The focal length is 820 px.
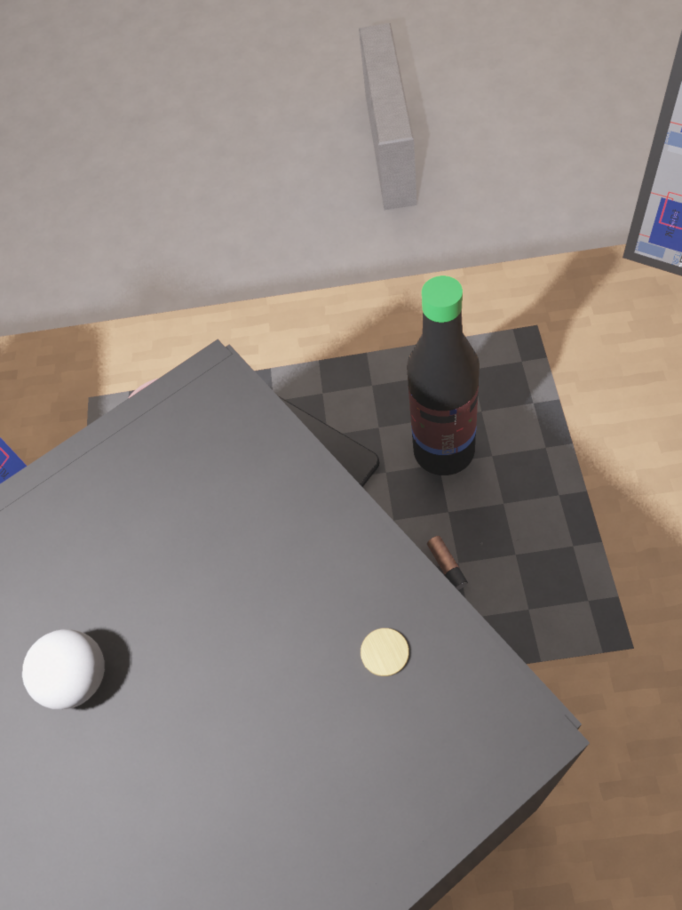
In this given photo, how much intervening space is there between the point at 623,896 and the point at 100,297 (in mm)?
1905

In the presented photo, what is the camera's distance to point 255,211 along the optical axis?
2.230 meters

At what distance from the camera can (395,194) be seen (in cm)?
212.8

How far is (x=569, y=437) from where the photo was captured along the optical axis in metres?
0.787

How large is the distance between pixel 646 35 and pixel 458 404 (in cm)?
224.7

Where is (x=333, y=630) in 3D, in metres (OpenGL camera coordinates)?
(-0.004, -0.093, -0.433)

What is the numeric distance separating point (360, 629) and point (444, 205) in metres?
1.903

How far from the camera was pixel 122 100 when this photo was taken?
253.9 cm

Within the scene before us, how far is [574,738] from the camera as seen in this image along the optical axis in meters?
0.393

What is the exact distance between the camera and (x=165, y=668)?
0.434 metres

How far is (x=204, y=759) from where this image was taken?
0.408 metres

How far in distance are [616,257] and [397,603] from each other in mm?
605

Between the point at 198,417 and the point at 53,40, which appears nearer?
the point at 198,417

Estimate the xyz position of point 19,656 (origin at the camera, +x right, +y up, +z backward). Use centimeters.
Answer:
(-17.6, -11.0, -44.7)

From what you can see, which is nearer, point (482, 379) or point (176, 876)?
point (176, 876)

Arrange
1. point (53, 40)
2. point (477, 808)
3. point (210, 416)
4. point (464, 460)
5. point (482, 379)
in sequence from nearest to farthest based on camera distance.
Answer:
point (477, 808) < point (210, 416) < point (464, 460) < point (482, 379) < point (53, 40)

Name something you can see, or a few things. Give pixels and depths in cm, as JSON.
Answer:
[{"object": "coin", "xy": [384, 652], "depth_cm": 42.2}, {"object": "ball", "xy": [63, 669], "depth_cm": 40.1}]

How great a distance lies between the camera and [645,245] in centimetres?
70.5
